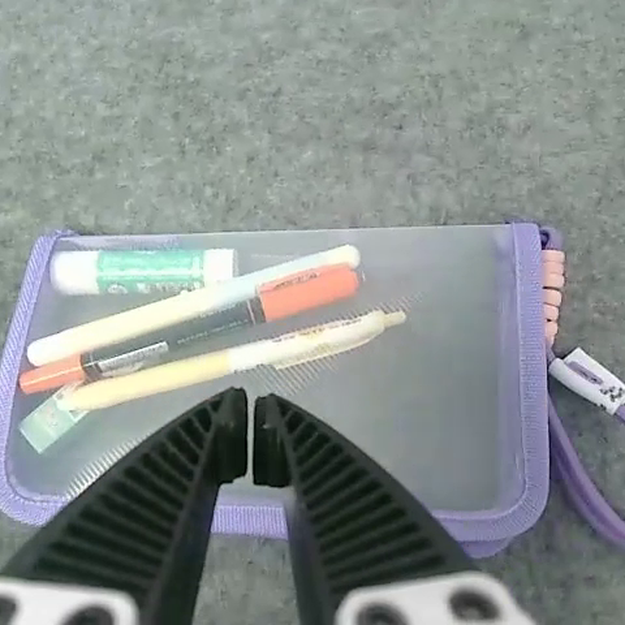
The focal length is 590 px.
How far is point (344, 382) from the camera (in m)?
0.249
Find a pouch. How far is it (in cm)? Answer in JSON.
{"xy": [442, 391], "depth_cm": 24.5}
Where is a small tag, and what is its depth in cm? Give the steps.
Location: (593, 379)
Opposite edges: (579, 395), (602, 366)
Size in the image = √((602 - 579)² + (395 - 366)²) = 37 px
Physical size ≈ 1.6 cm
Depth = focal length × physical size / size in the image = 590 × 1.6 / 37 = 25.5 cm
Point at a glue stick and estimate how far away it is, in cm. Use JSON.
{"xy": [143, 271], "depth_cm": 25.3}
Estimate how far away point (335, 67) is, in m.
0.313
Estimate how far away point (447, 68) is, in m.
0.308
